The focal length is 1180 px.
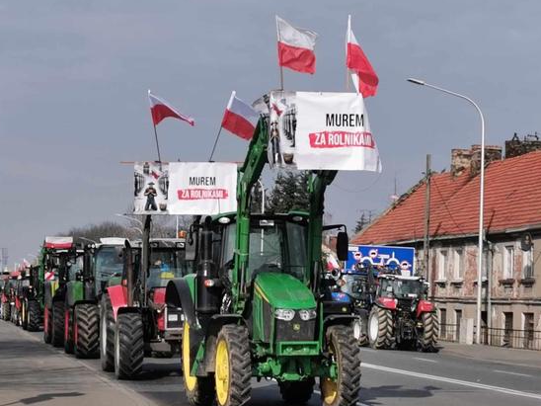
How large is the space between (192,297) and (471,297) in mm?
34950

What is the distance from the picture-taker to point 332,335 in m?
14.6

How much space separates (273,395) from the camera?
18086 mm

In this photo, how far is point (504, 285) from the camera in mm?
46807

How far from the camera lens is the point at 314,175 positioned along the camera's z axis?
15.8m

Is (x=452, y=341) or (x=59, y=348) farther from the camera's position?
(x=452, y=341)

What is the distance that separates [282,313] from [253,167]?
7.16ft

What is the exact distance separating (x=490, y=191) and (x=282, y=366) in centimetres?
4026

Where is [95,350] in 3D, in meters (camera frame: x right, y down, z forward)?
(-3.89, 3.26, 26.12)

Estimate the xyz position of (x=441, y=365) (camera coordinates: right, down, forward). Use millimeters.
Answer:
(4194, 3965, 29009)

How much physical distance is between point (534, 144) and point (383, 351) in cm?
2480

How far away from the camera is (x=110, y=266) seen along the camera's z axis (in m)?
27.3

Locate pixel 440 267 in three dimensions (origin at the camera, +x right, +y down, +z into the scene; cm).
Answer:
(778, 293, 5416)

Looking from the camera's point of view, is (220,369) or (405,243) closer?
(220,369)

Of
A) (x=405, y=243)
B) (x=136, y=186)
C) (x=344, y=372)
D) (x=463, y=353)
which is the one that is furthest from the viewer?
(x=405, y=243)

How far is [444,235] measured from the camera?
5334 cm

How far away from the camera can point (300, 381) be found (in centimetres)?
1645

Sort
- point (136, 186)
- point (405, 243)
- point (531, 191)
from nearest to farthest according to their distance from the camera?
point (136, 186)
point (531, 191)
point (405, 243)

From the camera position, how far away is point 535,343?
1702 inches

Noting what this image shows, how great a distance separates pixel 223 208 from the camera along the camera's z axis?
2314cm

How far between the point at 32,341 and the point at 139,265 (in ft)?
41.6

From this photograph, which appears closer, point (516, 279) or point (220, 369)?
point (220, 369)

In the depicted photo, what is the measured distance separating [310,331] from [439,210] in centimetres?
4378
